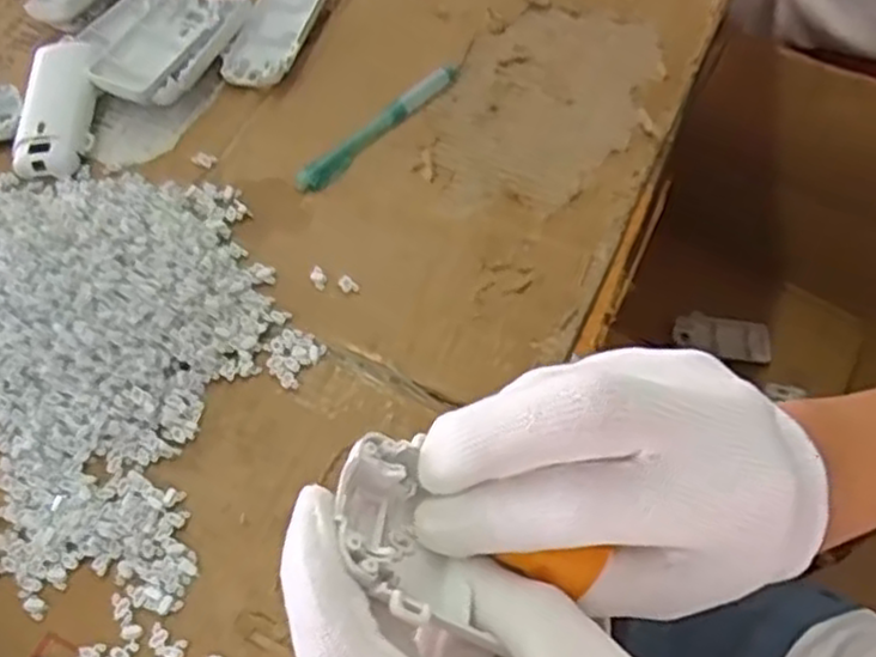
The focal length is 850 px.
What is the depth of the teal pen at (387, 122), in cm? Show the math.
Opposite edges: (297, 190), (458, 69)
Real size across the line of sight ≈ 12.0 cm
Size in pixels = √((458 − 297)² + (190 − 69)²) = 201 px
Distance = focal length × real size ÷ size in pixels = 850 × 12.0 ÷ 201 = 50.7 cm
